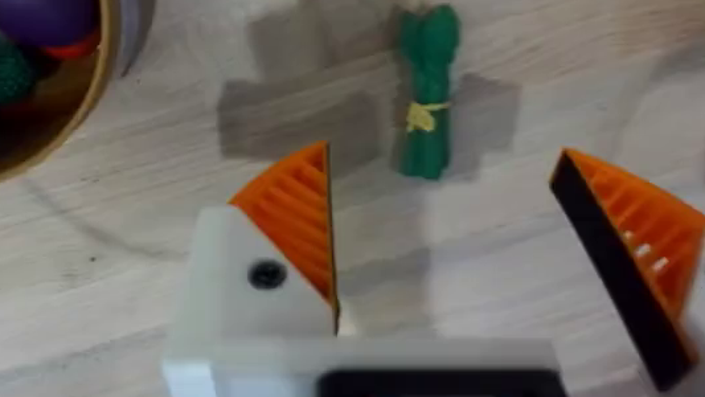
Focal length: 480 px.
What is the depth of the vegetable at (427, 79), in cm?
27.3
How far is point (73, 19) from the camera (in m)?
0.193
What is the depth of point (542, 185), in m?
0.323
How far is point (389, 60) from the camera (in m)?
0.292
